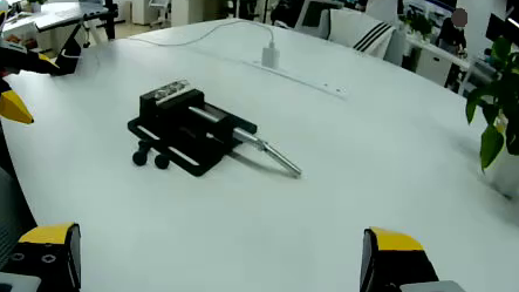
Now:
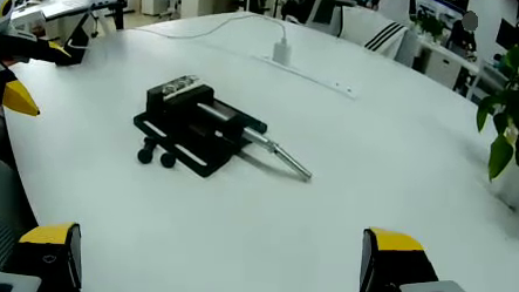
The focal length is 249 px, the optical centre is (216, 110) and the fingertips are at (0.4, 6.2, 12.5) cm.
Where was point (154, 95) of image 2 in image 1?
[146, 100]
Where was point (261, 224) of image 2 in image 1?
[254, 220]
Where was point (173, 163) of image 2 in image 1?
[167, 164]
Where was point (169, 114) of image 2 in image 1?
[161, 118]
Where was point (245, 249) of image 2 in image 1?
[239, 244]
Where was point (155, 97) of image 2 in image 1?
[147, 103]
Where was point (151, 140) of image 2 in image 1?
[145, 143]
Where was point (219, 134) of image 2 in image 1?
[210, 135]
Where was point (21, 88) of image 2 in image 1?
[15, 98]
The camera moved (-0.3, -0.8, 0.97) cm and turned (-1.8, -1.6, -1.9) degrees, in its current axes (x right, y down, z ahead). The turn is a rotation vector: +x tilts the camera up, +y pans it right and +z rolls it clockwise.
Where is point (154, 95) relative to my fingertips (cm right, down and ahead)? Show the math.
Match in image 1: (146, 100)
Lens distortion: small
With the camera's turn undone = (146, 100) rotated by (1.8, 1.6, 1.9) degrees = (154, 90)
Parallax in y = 90 − 95 = -5 px, too small to triangulate
Depth ≈ 34.1 cm
Right of the camera ≈ -8.7 cm
Down from the camera ≈ -2.1 cm
From the fingertips = (right, down, depth) − fingertips = (-8.7, -2.1, 34.1) − (0.4, 6.2, 12.5) = (-9.1, -8.3, 21.6) cm
Between the fingers? no
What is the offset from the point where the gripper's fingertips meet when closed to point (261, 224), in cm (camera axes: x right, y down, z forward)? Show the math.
Match in image 1: (254, 220)
Lens distortion: too large to triangulate
Depth ≈ 22.7 cm
Right of the camera ≈ 4.6 cm
Down from the camera ≈ 11.3 cm
From the fingertips = (right, down, depth) − fingertips = (4.6, 11.3, 22.7) − (0.4, 6.2, 12.5) = (4.2, 5.1, 10.2) cm
Between the fingers? no
